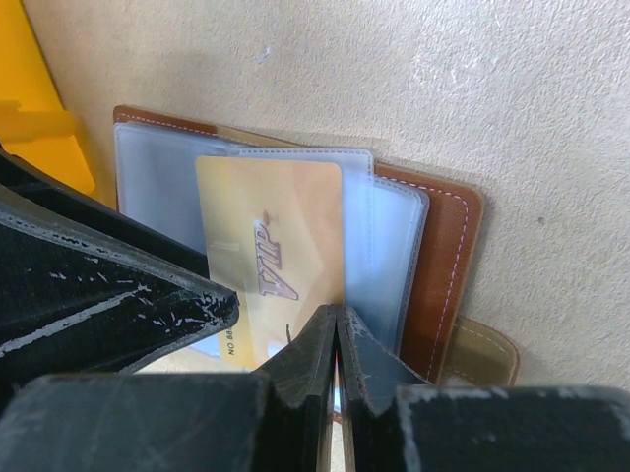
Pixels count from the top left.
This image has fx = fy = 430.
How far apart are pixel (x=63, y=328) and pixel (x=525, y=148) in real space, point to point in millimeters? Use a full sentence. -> The distance separating pixel (x=63, y=328) and pixel (x=525, y=148) is roughly 133 mm.
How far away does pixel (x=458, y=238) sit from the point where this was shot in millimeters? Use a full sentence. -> Pixel (x=458, y=238) has a depth from the camera of 122 mm.
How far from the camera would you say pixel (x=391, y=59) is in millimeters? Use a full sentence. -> Relative to the camera, pixel (x=391, y=59) sits at a depth of 122 mm.
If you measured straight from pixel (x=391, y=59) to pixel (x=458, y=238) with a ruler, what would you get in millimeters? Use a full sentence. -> The segment joining pixel (x=391, y=59) and pixel (x=458, y=238) has a length of 55 mm.
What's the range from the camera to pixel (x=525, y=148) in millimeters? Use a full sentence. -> The camera sees pixel (x=525, y=148) at a depth of 108 mm.
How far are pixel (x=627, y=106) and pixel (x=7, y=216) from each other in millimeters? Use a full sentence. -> In the real scene, pixel (x=627, y=106) and pixel (x=7, y=216) are separated by 145 mm, point to point.
